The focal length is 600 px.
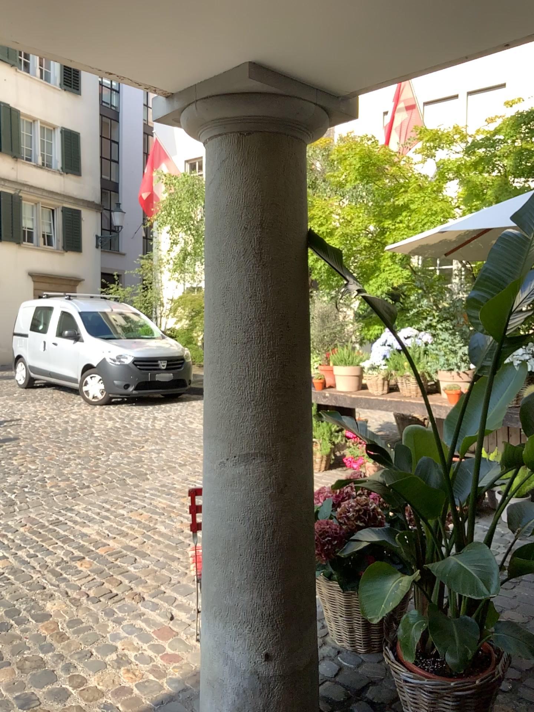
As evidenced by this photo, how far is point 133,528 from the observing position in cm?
407

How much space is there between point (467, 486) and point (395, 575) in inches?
18.6

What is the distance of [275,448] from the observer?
189 centimetres

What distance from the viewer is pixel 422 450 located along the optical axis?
2.12 m

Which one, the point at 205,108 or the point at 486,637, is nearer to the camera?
the point at 205,108

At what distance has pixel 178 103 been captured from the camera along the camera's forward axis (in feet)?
6.06

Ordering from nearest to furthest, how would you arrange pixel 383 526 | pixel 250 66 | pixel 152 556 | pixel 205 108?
pixel 250 66
pixel 205 108
pixel 383 526
pixel 152 556

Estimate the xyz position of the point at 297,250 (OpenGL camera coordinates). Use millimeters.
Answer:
(95, 334, -1922)

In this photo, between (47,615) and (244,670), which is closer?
(244,670)

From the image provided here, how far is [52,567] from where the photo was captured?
3523 millimetres

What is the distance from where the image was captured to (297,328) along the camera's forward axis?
6.32ft

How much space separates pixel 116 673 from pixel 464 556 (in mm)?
1586

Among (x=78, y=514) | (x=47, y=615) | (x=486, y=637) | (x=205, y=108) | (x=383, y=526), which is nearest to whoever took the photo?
(x=205, y=108)

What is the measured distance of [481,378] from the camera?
7.21 feet

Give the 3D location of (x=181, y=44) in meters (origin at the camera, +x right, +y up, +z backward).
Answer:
(-0.23, 0.80, -1.54)

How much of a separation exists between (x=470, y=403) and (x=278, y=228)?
3.19 feet

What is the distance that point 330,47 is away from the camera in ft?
5.09

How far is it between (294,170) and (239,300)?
456mm

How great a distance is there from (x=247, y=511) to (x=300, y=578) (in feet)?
0.99

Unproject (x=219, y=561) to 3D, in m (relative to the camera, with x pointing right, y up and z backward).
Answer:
(-0.16, -0.68, -1.93)

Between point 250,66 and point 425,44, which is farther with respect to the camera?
point 250,66

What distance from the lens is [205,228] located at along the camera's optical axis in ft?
6.35

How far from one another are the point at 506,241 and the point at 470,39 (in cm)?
66
